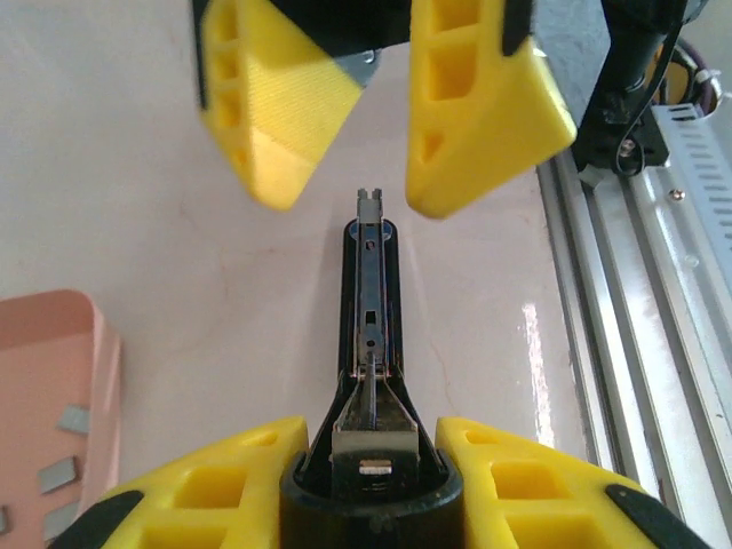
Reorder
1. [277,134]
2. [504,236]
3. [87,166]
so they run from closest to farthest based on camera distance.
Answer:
1. [277,134]
2. [504,236]
3. [87,166]

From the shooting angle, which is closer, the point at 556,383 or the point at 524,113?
the point at 524,113

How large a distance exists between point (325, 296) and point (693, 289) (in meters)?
0.243

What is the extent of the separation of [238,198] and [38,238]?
142mm

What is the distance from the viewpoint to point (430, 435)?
25.1cm

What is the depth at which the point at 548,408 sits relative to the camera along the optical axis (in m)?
0.257

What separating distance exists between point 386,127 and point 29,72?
33.1 cm

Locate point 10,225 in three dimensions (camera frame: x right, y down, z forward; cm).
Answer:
(-25.7, -3.5, 32.1)

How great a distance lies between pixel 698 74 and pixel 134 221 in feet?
1.578

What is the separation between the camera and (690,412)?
25.6 cm

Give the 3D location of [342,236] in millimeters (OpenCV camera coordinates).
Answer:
(-17, -26, 316)

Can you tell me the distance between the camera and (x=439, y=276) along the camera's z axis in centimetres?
30.0

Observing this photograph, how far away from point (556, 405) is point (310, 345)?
148 millimetres

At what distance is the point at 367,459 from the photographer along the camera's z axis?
0.219 ft

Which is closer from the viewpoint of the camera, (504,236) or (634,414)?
(634,414)

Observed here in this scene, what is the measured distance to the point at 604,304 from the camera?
0.290 metres

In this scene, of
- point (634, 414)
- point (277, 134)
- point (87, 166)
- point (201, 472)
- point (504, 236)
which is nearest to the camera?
point (201, 472)

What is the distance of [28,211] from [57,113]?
0.343 ft

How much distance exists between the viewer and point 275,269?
303 millimetres

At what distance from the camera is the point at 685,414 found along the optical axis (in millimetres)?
255

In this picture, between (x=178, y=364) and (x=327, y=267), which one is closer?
(x=178, y=364)

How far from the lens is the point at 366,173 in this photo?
1.129 feet

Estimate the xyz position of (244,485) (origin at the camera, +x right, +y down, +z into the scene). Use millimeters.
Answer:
(-19, 33, 69)
